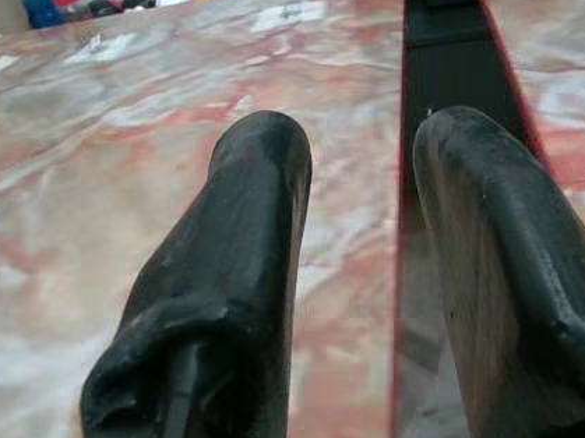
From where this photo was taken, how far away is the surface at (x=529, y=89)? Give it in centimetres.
38.3

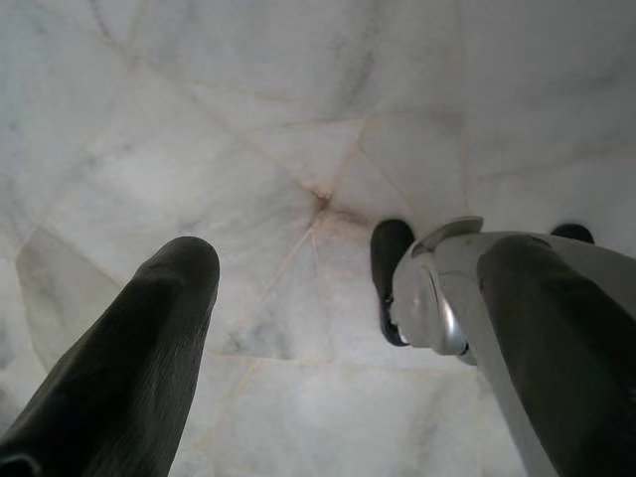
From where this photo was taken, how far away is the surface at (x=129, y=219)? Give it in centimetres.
60.4

